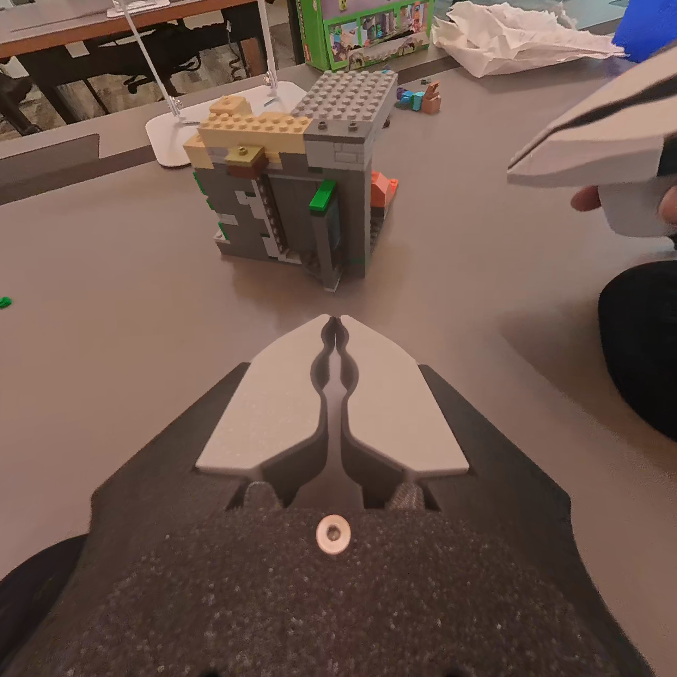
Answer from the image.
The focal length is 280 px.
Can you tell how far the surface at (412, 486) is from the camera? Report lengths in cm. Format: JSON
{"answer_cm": 6.0}
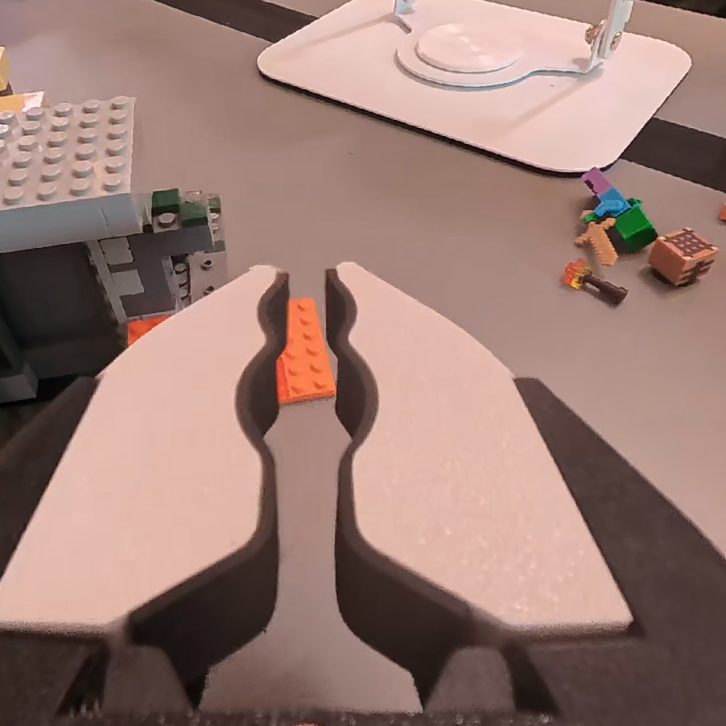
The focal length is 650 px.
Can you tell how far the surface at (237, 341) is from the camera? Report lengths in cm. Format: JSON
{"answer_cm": 10.2}
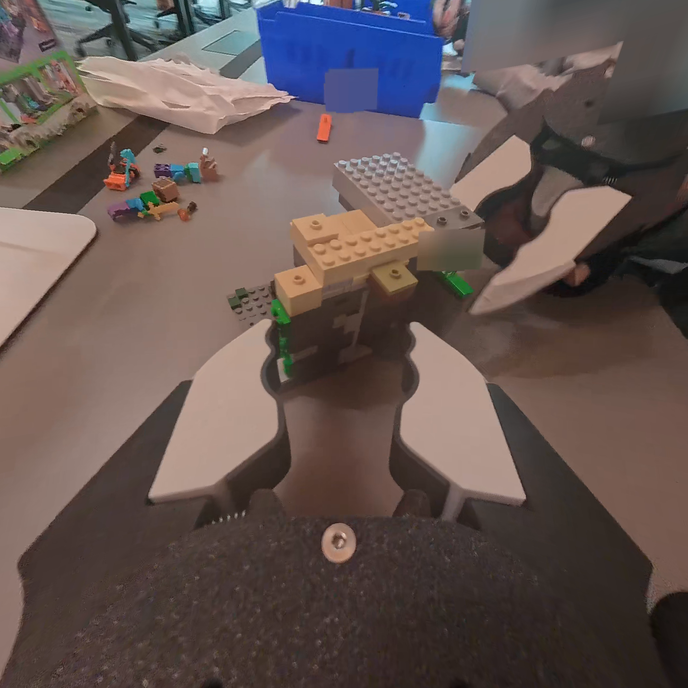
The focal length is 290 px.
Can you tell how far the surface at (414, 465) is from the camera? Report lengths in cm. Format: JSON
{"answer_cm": 6.8}
